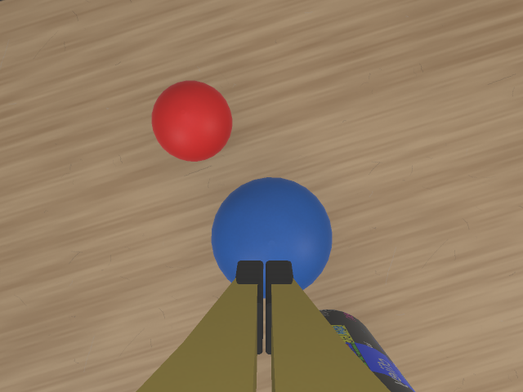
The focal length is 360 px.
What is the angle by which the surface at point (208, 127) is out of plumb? 51°.
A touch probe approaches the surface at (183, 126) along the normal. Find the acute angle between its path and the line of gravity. 19°.
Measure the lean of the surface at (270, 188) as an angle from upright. 36°.
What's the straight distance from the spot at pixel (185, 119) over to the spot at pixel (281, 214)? 6cm.
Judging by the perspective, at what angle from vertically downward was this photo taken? 2°.
